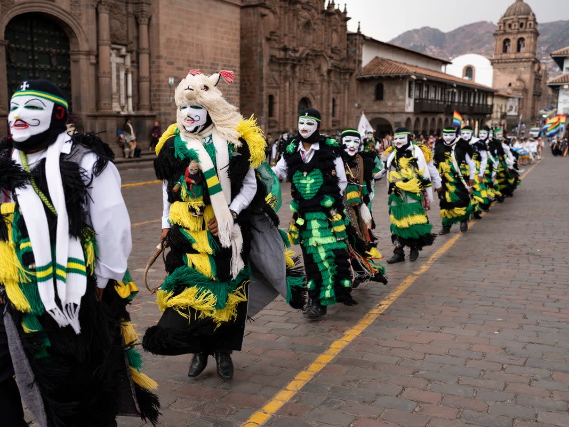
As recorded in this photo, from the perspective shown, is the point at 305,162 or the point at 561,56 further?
the point at 561,56

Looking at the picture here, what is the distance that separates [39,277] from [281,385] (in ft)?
7.23

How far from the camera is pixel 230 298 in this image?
4300mm

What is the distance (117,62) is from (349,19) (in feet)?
80.6

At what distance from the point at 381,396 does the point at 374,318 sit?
6.16 ft

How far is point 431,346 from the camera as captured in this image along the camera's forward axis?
204 inches

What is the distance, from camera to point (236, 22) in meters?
32.0

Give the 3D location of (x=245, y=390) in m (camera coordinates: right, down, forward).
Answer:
(-0.28, 1.27, 4.29)

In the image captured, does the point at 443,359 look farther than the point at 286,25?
No

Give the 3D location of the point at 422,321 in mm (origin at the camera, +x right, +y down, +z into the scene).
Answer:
(1359, 1063, 5909)

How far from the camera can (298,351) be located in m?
5.10

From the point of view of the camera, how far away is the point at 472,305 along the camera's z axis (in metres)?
6.45

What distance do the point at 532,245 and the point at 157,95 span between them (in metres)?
21.1

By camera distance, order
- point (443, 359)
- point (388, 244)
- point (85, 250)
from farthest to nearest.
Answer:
1. point (388, 244)
2. point (443, 359)
3. point (85, 250)

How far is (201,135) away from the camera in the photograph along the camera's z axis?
4.25 metres

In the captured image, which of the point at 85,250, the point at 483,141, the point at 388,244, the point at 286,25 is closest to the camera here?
the point at 85,250

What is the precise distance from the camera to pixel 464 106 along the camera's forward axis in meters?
66.1

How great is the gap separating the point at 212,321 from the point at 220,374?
533mm

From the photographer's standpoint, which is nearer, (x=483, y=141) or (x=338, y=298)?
(x=338, y=298)

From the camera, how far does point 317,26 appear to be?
42.7 meters

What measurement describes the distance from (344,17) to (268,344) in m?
43.6

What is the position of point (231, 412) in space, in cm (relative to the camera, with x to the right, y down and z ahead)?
(-35, 131, 393)

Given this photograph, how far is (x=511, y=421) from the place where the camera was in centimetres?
378
